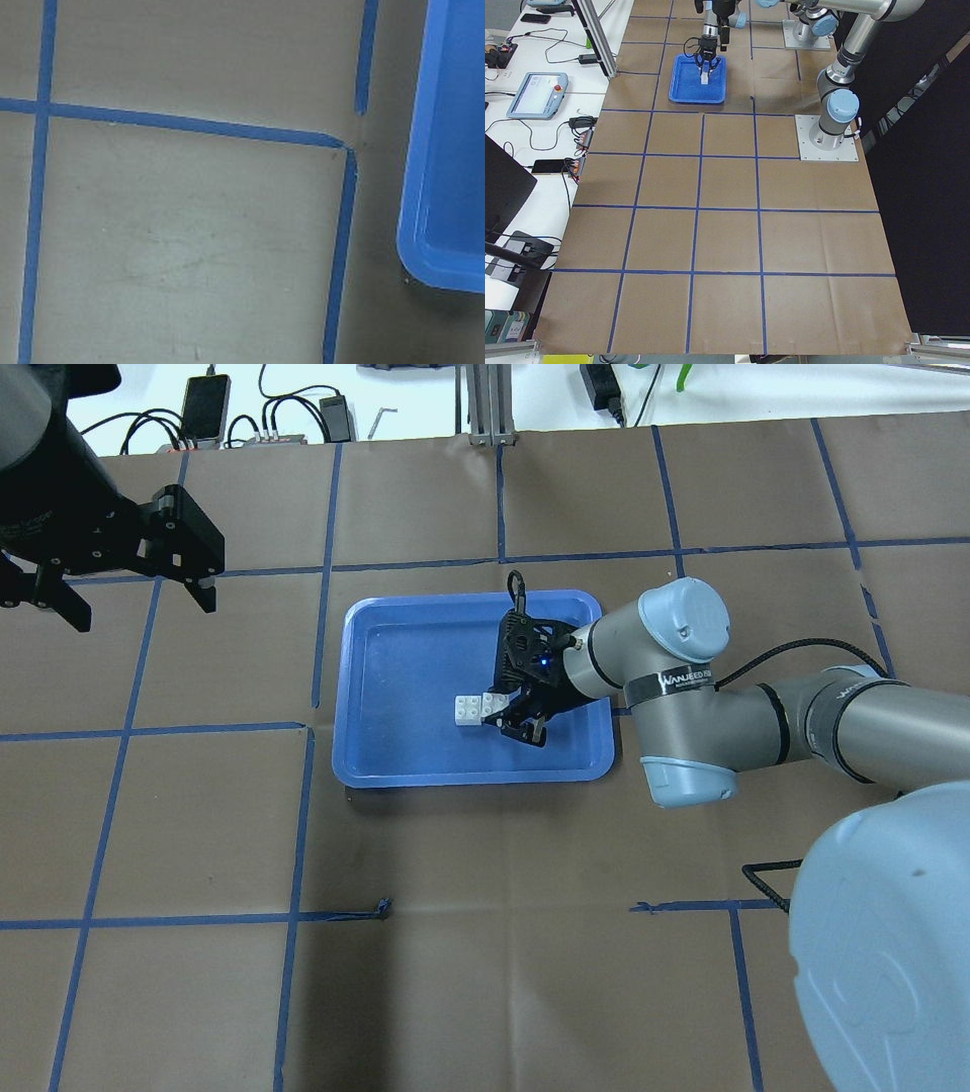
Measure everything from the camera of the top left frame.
Q1. Tell me the distance from the camera to pixel <283, 259>. Answer in cm. Return JSON.
A1. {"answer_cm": 51.5}

Q2. What depth does the camera see pixel <232, 251> at (cm)? Return JSON.
A2. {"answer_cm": 51.9}

Q3. Measure how far pixel <283, 259> and pixel <397, 239> are from each other. Answer in cm. Return JSON.
A3. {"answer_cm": 9.4}

